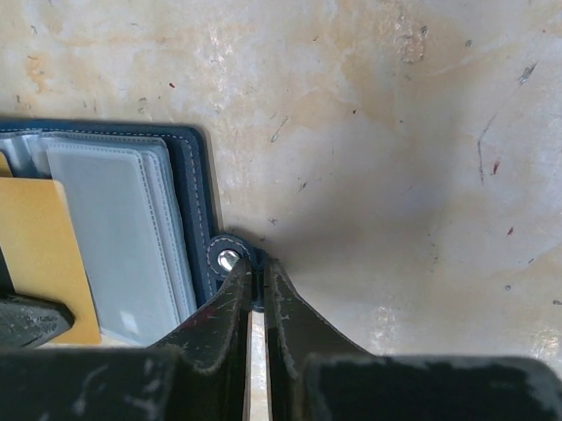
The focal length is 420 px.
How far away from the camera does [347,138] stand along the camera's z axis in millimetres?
120

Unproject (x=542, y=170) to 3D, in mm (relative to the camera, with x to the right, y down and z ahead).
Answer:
(64, -10, 105)

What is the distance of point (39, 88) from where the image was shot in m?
0.158

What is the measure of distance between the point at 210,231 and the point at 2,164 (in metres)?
0.091

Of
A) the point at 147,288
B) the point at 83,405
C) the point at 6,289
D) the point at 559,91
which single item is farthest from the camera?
the point at 6,289

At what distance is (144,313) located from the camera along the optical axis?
17.4 cm

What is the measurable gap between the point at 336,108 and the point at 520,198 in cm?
5.3

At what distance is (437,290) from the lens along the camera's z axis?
0.427 feet

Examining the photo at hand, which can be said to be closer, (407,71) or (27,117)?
(407,71)

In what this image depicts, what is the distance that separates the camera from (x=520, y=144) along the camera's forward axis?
10.4 centimetres

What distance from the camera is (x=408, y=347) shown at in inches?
5.66

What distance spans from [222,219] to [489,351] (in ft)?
0.317

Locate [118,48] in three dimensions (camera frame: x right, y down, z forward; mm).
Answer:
(-53, -53, 136)

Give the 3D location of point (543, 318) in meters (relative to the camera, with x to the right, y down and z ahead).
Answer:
(0.075, 0.031, 0.121)

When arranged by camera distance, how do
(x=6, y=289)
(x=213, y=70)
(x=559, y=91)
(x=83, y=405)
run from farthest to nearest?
(x=6, y=289)
(x=213, y=70)
(x=559, y=91)
(x=83, y=405)

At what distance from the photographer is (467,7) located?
9.6 cm

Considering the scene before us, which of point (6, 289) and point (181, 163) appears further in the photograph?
point (6, 289)

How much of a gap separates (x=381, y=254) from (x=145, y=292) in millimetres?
95

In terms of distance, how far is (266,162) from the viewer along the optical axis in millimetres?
134

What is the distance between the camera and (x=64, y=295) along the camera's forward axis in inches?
7.36

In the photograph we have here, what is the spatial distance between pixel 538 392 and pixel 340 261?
10.7 centimetres

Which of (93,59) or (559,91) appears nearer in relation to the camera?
(559,91)

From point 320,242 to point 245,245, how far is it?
0.086 ft
